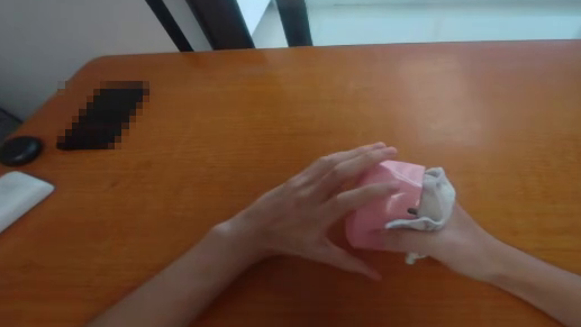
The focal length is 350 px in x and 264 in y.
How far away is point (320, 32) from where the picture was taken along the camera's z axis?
2042mm

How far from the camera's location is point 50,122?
0.60 metres

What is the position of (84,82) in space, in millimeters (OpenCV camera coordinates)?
(-359, -194, 663)

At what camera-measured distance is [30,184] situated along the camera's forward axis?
0.51 m

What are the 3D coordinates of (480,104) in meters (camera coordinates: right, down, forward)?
(0.271, -0.109, 0.449)

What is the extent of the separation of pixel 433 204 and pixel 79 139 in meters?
0.52

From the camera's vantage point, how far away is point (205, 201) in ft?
1.51

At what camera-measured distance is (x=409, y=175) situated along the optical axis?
30.7 centimetres

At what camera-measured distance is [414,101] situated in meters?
0.47

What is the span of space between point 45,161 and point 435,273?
542 mm

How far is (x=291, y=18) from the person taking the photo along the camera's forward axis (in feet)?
2.25

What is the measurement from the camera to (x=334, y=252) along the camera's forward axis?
32.9cm

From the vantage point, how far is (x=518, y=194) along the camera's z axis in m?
0.37

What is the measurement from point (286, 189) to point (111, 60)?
22.94 inches

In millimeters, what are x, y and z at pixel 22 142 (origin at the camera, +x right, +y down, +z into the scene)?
(-388, -49, 592)
